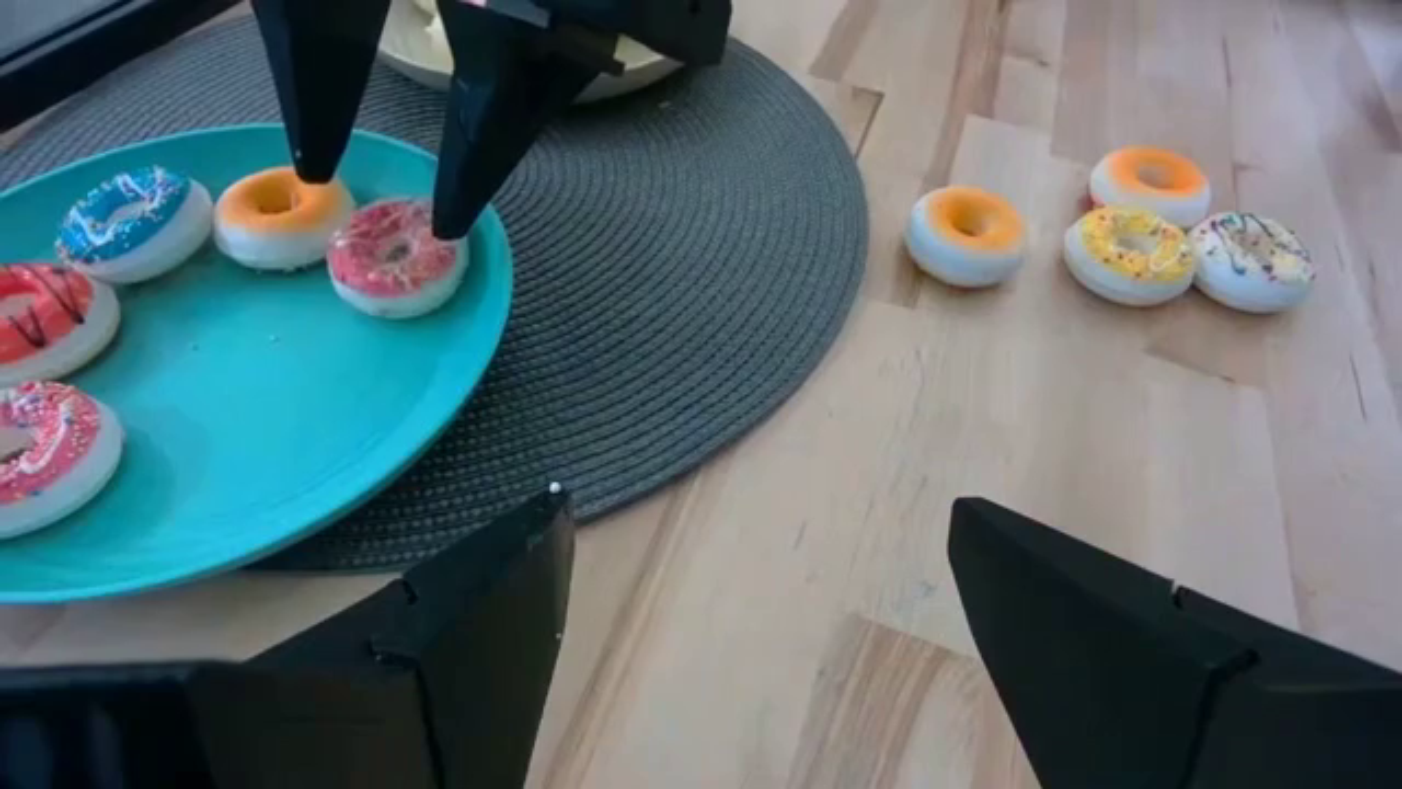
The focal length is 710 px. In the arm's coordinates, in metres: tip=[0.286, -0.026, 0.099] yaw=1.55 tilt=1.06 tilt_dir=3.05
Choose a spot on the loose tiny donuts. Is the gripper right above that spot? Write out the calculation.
Loose tiny donuts: pixel (1129, 246)
Where the gripper would land: (705, 717)
Gap right in the picture ≈ 0.172 m
Gap up in the picture ≈ 0.180 m
Picture right, in the arm's axes = (cos(yaw), sin(yaw)) = (cos(1.55), sin(1.55)) = (0.021, 1.000)
Picture up, in the arm's axes = (-sin(yaw), cos(yaw)) = (-1.000, 0.021)
Move = gap right × picture right + gap up × picture up = 0.172 × (0.021, 1.000) + 0.180 × (-1.000, 0.021) = (-0.176, 0.176) m
New position = tip + move = (0.286, -0.026) + (-0.176, 0.176) = (0.110, 0.150) m
Distance to move = √((-0.176)² + 0.176²) = 0.249 m
Lined up (within 0.02 m)? 0.249 ≥ 0.02, so no
